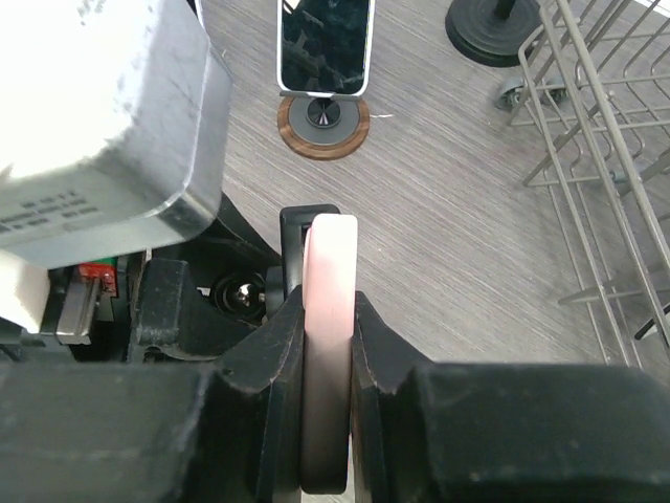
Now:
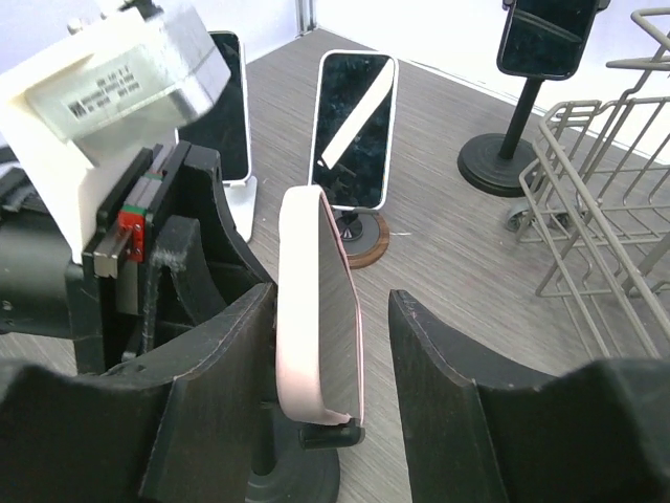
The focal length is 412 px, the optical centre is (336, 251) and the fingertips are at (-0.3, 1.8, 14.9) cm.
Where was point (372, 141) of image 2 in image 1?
[350, 9]
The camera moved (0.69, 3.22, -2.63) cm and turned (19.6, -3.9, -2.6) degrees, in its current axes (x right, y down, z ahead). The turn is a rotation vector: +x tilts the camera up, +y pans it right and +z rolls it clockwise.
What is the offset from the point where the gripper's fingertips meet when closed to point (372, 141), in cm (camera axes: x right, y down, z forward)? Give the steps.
Match in image 1: (350, 9)
Lens distortion: small, but there's too little parallax to triangulate reliably
Depth ≈ 38.4 cm
Right of the camera = (x - centre x) · depth / focal length = (372 - 336) · 38.4 / 412 = 3.4 cm
Down from the camera = (y - centre y) · depth / focal length = (141 - 251) · 38.4 / 412 = -10.3 cm
Offset = (right, down, depth) - fingertips = (3.4, -10.3, 38.4) - (-0.3, 1.8, 14.9) = (3.7, -12.1, 23.5) cm
Between the fingers? no
